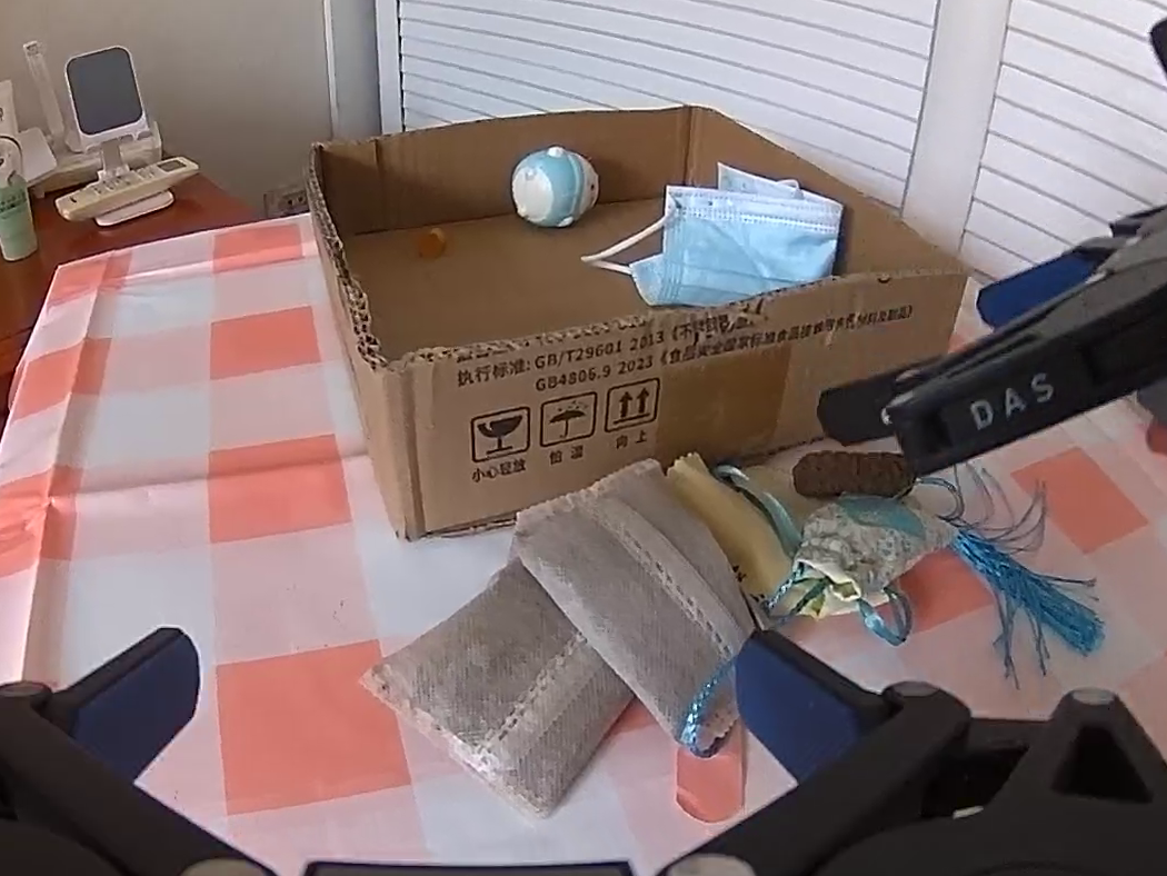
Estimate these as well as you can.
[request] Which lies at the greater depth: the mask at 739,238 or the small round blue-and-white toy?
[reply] small round blue-and-white toy
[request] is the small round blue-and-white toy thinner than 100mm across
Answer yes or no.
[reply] yes
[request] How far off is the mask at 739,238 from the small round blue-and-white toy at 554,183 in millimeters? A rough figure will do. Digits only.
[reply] 118
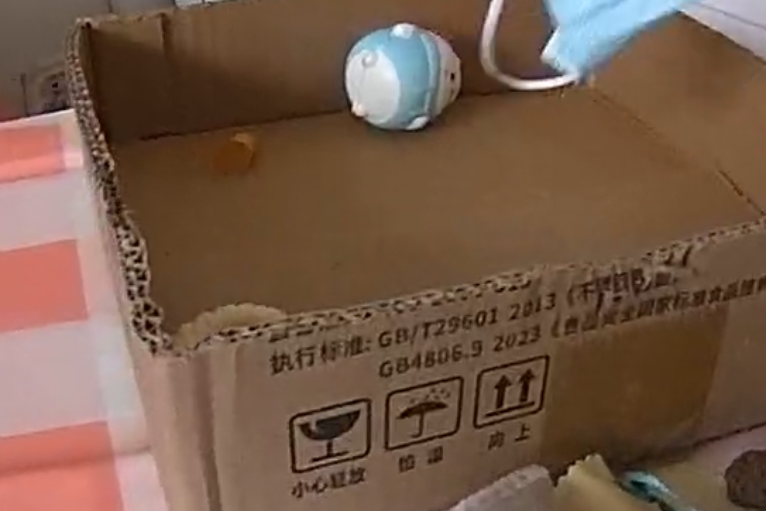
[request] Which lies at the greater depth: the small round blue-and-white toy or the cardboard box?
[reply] small round blue-and-white toy
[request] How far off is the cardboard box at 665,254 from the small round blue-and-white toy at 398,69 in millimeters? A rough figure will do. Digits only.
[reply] 204
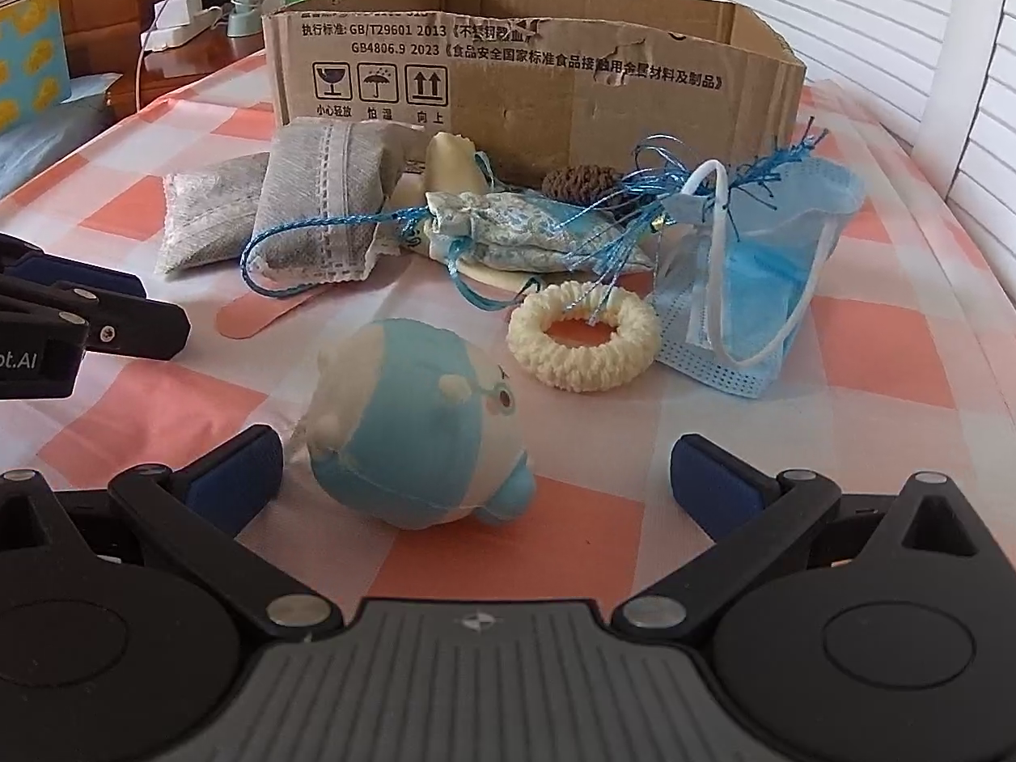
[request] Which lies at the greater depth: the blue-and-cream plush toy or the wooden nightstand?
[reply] wooden nightstand
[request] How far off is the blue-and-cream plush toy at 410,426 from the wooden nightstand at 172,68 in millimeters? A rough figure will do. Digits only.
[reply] 752
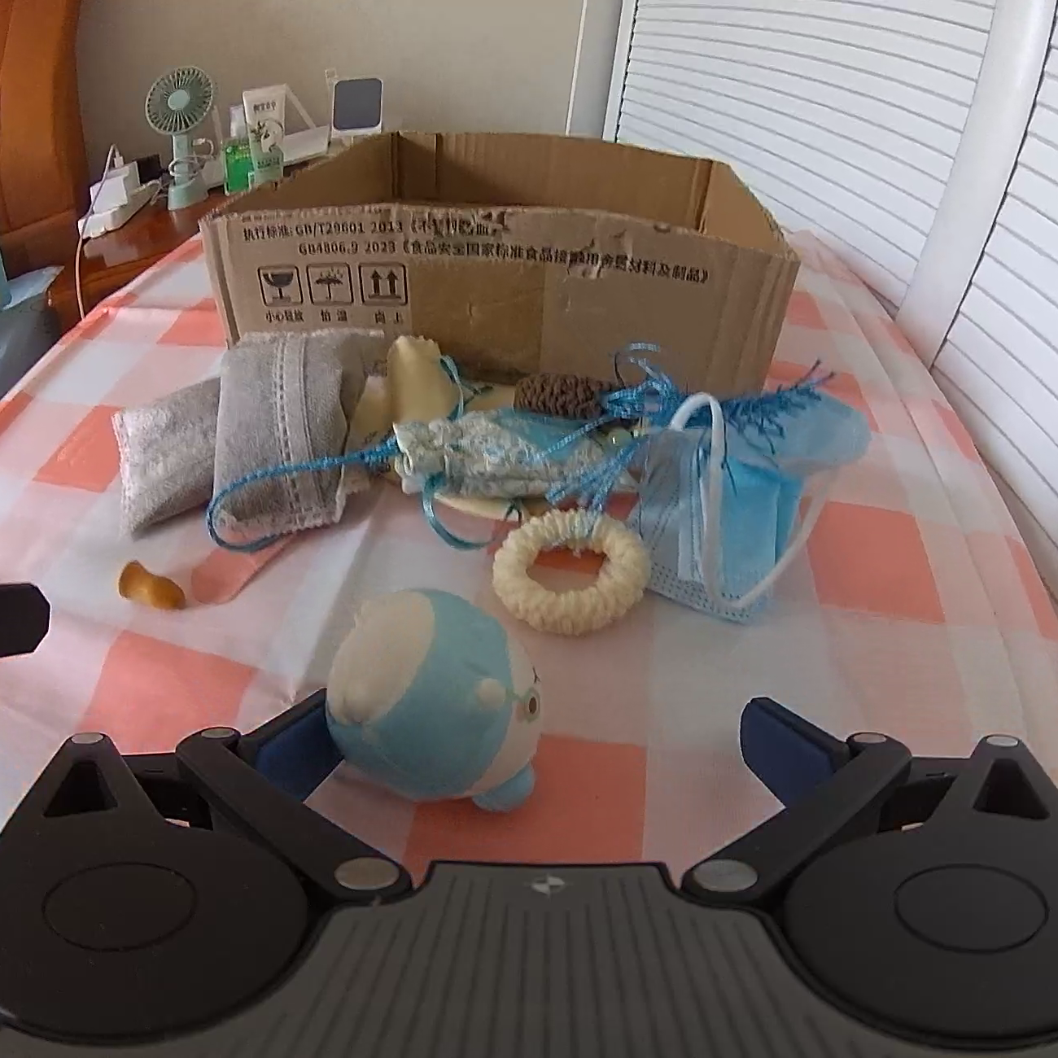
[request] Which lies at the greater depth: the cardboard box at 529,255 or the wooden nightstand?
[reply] wooden nightstand
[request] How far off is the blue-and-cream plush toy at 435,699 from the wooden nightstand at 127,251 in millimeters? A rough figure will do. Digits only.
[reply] 740
